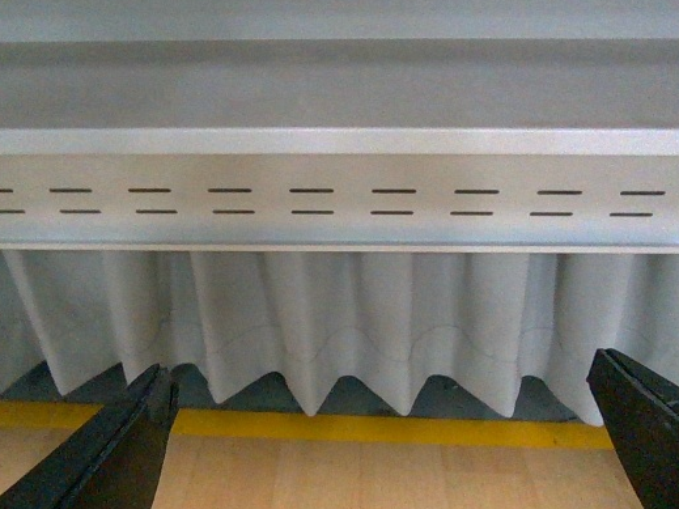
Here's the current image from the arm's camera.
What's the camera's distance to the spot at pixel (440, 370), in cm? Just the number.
76.3
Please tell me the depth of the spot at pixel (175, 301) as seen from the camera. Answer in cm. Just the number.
77.0
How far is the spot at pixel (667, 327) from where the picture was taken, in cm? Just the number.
71.1
